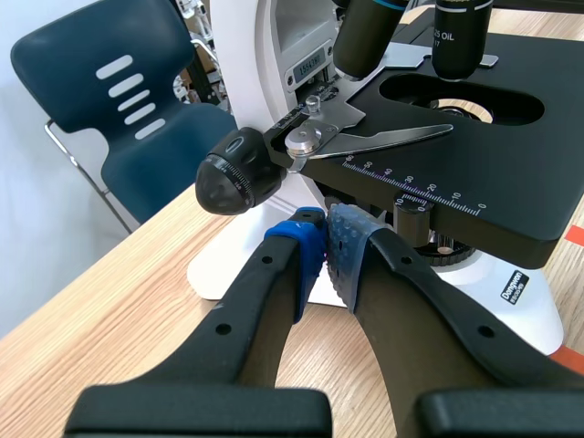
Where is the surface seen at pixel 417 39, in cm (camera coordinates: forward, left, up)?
(22.1, -7.6, 11.6)

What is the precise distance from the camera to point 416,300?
0.082 metres

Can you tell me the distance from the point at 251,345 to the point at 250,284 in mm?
19

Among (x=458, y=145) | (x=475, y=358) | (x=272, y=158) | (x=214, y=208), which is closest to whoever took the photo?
(x=475, y=358)

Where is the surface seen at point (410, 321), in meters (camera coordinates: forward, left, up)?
(0.085, -0.027, -0.023)

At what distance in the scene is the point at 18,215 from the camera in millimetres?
988

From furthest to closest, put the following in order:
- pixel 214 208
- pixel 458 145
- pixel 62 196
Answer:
pixel 62 196 > pixel 214 208 > pixel 458 145

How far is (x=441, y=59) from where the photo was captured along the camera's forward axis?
0.158 metres

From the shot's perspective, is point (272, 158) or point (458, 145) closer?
point (458, 145)

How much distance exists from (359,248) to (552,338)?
209 millimetres

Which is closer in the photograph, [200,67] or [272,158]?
[272,158]

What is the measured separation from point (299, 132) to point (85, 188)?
1156 mm

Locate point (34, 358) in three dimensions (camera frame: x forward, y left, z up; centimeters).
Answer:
(34.4, 25.2, -12.9)

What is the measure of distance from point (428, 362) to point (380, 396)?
0.677 ft

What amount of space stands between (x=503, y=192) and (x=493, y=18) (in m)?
0.612

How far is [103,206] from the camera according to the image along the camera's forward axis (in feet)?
3.896

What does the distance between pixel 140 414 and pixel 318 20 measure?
23.7 centimetres

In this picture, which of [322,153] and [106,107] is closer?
[322,153]

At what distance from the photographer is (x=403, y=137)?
16.3cm

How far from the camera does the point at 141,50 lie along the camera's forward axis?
1.029 m

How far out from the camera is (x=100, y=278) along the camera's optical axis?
1.293 ft

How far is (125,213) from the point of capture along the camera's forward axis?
1237mm

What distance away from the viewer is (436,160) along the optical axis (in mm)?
150
